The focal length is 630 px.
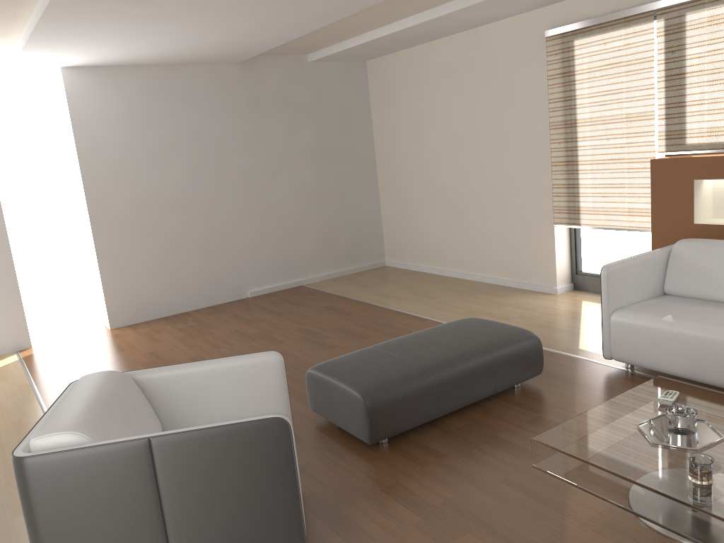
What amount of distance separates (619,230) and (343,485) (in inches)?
133

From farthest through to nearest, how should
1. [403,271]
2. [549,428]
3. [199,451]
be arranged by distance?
[403,271]
[549,428]
[199,451]

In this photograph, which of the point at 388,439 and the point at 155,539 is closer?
the point at 155,539

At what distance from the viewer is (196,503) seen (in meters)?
2.12

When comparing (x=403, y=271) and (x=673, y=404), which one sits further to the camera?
(x=403, y=271)

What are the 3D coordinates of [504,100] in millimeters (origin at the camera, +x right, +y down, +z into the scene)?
(1334, -1599, 5872)

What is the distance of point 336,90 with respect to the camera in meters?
7.36

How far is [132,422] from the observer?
2.43 metres

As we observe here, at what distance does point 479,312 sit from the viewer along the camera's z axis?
548cm

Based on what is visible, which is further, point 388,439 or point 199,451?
point 388,439

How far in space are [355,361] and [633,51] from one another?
127 inches

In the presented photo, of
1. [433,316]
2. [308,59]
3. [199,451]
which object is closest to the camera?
[199,451]

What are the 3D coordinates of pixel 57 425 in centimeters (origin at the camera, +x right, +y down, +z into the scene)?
(-103, 52, 213)

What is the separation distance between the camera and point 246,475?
2.13 meters

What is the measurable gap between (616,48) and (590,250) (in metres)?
1.77

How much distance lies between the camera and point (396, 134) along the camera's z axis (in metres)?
7.32

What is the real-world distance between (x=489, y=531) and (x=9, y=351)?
4989mm

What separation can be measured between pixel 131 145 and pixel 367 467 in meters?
4.44

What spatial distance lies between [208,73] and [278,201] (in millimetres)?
1542

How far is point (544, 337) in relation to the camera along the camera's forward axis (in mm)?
4634

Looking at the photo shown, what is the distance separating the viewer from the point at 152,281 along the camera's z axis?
21.0 feet

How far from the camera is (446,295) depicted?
20.2ft

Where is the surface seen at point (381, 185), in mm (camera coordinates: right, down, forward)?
(241, -1065, 7772)
